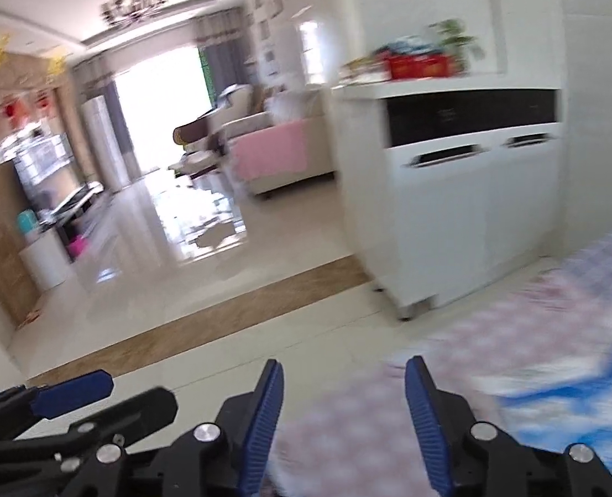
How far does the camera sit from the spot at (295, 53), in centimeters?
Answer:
roughly 323.9 centimeters
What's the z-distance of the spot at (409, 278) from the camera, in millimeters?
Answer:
roughly 1183 millimeters
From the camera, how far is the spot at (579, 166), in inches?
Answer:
roughly 42.8 inches
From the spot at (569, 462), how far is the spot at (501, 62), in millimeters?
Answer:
roughly 1760 millimeters
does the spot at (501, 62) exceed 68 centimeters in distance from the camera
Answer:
yes
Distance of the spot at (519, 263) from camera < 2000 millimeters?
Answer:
yes
